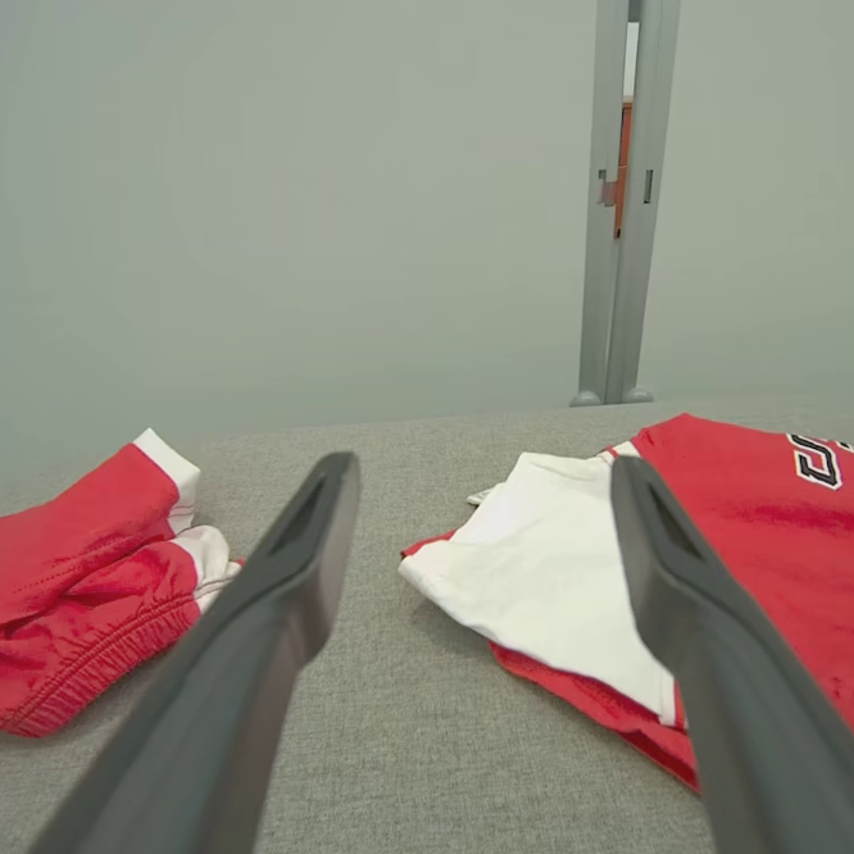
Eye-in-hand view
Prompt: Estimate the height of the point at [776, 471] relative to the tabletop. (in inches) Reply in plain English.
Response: It's 1.5 inches up.

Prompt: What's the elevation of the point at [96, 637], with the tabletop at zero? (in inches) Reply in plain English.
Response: Its height is 1.1 inches.

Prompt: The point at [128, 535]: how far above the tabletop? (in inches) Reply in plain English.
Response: Its height is 0.9 inches.

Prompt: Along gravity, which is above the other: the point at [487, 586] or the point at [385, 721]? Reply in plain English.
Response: It's the point at [487, 586].

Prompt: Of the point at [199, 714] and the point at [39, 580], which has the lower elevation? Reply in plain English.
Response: It's the point at [39, 580].

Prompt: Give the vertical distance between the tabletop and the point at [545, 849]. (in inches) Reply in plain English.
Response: It's 0.0 inches up.

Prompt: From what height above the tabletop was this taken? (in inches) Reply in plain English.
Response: The camera is at 8.4 inches.

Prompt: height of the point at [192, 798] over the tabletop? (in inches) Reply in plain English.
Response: It's 6.1 inches up.

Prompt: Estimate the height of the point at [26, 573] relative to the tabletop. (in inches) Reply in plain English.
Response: Its height is 1.2 inches.

